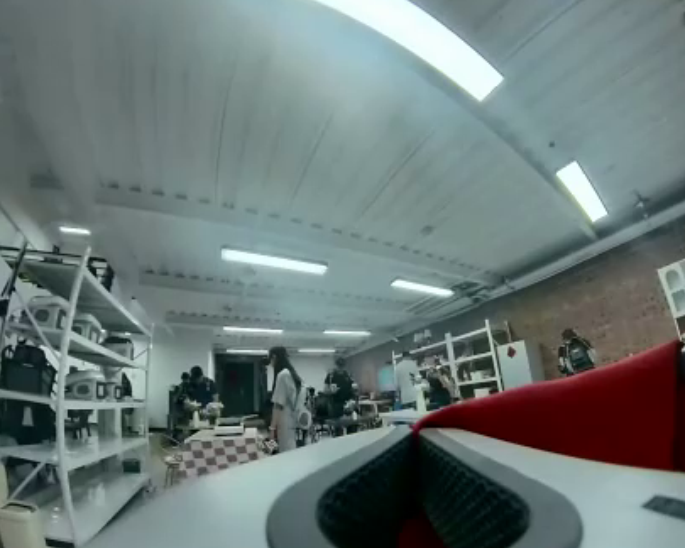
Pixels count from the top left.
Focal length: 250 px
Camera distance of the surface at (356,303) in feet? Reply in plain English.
The z-distance from the camera to the surface at (356,303) is 16.6 feet.
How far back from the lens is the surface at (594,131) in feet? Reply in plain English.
From where the picture was taken, the surface at (594,131) is about 4.8 feet away.
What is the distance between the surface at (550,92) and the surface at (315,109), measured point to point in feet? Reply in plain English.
The surface at (315,109) lies at a distance from the surface at (550,92) of about 5.8 feet.
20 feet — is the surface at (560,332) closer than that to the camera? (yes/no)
yes
